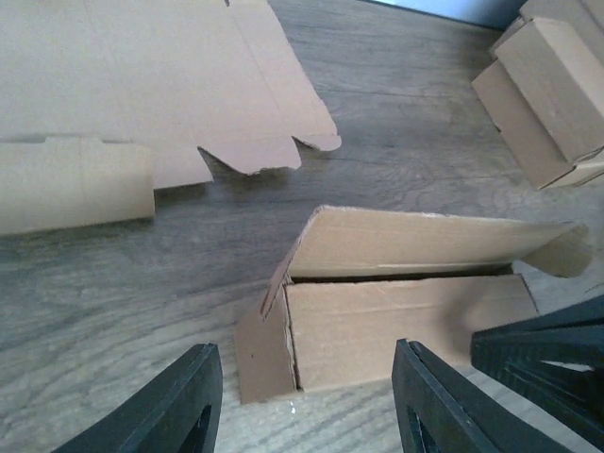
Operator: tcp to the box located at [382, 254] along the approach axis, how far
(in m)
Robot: 0.099 m ahead.
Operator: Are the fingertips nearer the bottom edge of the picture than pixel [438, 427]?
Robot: No.
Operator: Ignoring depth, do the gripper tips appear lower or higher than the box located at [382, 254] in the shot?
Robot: In the shot, the gripper tips appear lower than the box located at [382, 254].
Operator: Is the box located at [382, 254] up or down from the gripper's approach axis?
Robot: Move the gripper down.
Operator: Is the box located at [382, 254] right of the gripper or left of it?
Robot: From what I can see, right.
